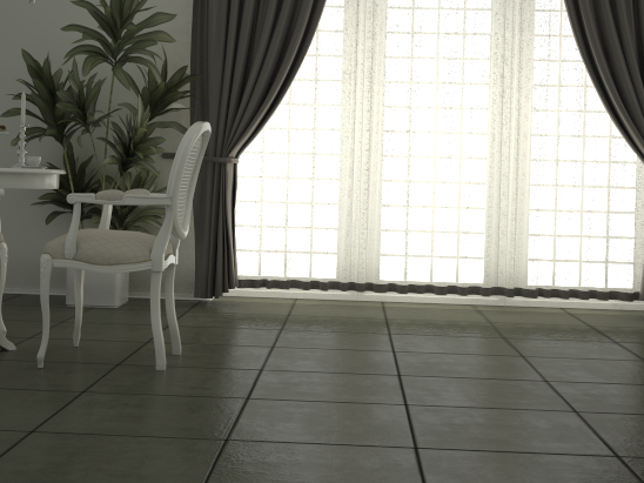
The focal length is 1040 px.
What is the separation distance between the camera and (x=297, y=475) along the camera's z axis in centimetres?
291

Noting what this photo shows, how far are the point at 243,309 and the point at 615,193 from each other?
249 centimetres

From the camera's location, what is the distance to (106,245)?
4.34 meters

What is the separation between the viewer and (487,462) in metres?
3.11

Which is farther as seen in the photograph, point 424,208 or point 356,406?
point 424,208

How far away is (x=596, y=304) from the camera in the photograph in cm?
709

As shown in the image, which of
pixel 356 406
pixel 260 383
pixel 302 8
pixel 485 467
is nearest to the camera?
pixel 485 467

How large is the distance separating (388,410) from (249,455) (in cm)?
80

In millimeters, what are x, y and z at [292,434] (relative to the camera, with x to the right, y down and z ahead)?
(-97, 615, 3365)

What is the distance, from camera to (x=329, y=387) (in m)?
4.14

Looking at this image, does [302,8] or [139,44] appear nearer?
[139,44]

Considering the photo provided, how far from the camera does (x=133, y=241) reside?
4407 millimetres

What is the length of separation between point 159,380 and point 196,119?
2.86 m

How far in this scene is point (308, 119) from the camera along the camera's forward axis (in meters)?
6.76

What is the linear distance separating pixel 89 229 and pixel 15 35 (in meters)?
2.88

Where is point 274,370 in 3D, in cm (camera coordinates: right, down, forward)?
(-20, 55, 445)

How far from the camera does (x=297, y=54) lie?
262 inches

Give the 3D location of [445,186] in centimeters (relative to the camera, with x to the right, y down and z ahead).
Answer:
(80, -36, 672)

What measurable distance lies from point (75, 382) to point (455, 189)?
3.42 m

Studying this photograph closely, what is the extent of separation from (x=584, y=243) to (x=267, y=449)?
4065 millimetres

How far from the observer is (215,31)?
21.6 ft

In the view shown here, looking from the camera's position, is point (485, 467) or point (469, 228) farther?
point (469, 228)

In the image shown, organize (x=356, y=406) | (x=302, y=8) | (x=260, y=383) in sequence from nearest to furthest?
1. (x=356, y=406)
2. (x=260, y=383)
3. (x=302, y=8)
